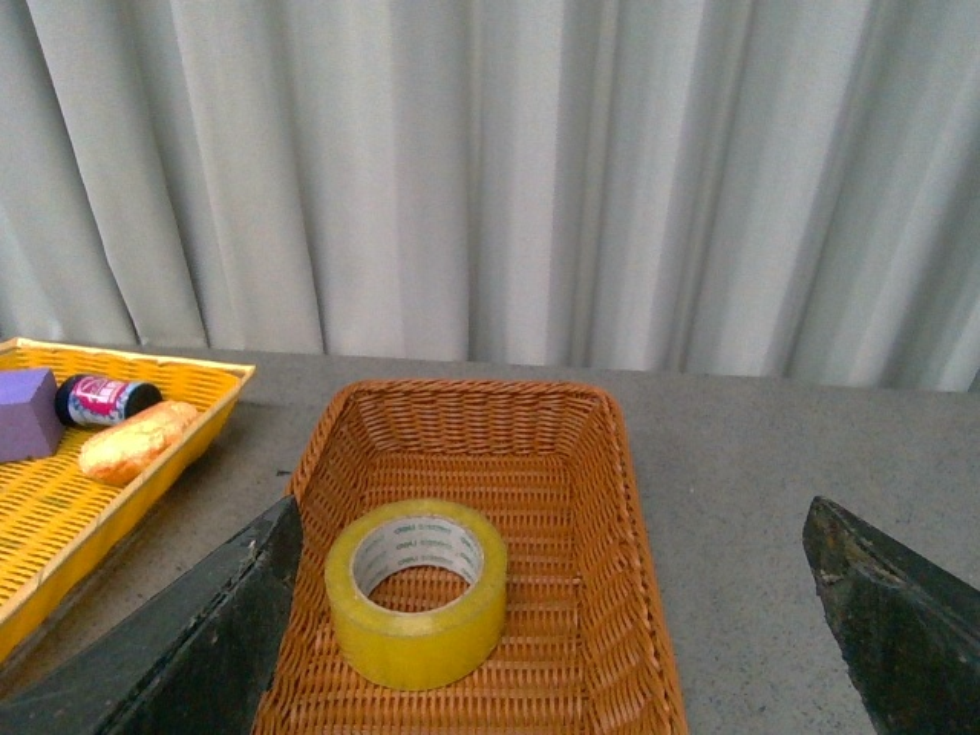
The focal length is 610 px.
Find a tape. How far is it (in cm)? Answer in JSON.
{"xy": [409, 651], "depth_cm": 32.7}
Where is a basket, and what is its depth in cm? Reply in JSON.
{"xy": [532, 455], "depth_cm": 53.7}
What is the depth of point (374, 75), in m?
0.555
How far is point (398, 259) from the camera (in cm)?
64.9
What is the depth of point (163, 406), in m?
0.524
